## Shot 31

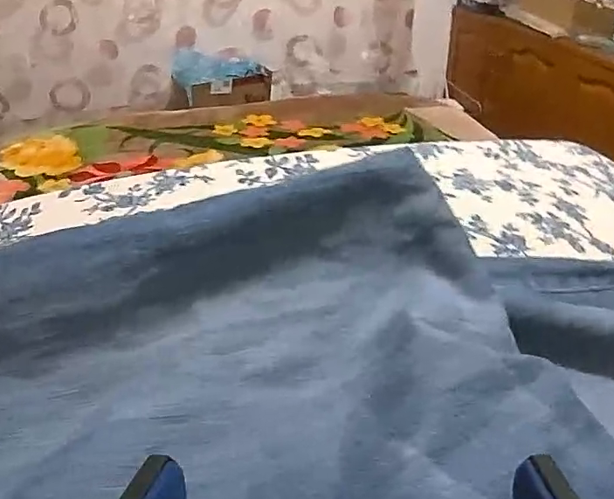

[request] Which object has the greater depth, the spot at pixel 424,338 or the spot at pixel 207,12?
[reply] the spot at pixel 207,12
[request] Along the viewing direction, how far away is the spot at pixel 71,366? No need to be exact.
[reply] roughly 19 centimetres
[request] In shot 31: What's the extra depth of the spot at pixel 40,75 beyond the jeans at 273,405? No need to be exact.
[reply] roughly 164 centimetres
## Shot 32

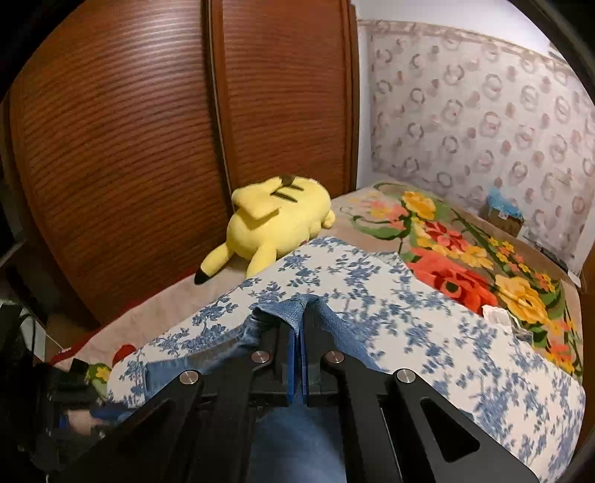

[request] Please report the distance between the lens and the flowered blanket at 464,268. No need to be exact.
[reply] roughly 74 centimetres
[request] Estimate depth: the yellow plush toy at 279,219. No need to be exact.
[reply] roughly 61 centimetres
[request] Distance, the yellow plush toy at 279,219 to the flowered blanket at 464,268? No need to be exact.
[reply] roughly 74 centimetres
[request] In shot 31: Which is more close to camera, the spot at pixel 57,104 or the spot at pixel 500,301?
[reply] the spot at pixel 500,301
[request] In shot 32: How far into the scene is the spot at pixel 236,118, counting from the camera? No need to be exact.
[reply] roughly 61 centimetres
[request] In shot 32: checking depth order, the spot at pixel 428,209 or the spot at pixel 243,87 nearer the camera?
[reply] the spot at pixel 243,87
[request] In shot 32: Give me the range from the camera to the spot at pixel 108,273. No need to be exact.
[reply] roughly 53 centimetres
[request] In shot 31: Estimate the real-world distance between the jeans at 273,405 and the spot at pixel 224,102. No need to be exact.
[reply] roughly 179 centimetres
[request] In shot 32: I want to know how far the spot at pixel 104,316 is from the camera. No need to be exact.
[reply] roughly 56 centimetres
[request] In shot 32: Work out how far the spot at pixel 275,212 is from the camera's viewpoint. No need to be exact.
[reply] roughly 63 centimetres
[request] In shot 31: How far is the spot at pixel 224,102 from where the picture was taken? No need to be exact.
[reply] roughly 185 centimetres
